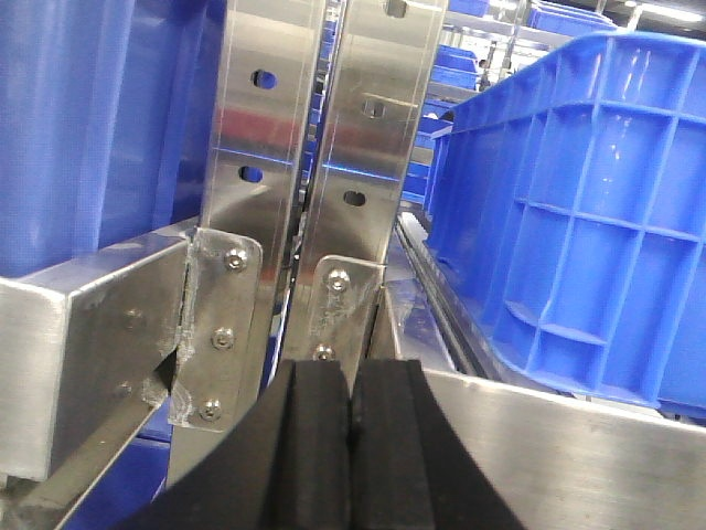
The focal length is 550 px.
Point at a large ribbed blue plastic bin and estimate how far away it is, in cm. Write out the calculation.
Location: (567, 237)
Opposite edges: (567, 45), (567, 390)
Size in pixels = 390 - 45 = 345 px
Real size ≈ 16.3 cm
Distance from the camera = focal length × real size / size in pixels = 550 × 16.3 / 345 = 26.0 cm
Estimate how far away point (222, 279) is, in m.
0.310
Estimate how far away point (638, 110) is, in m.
0.239
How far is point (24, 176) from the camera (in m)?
0.205
